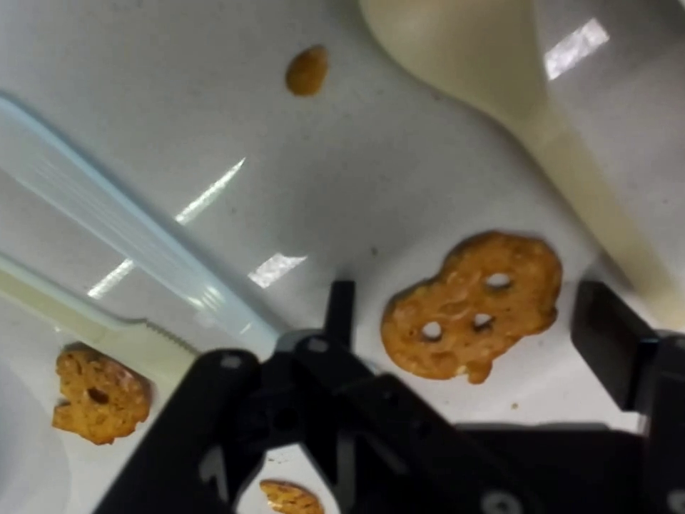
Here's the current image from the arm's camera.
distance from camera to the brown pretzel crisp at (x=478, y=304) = 0.161 m
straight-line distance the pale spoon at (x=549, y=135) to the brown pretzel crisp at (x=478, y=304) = 0.055 m
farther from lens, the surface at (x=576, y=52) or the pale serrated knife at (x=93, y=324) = the pale serrated knife at (x=93, y=324)
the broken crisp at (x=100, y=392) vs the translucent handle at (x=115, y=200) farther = the broken crisp
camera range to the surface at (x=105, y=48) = 0.134 m
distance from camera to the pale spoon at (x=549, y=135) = 0.134 m
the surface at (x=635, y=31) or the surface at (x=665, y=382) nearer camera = the surface at (x=665, y=382)
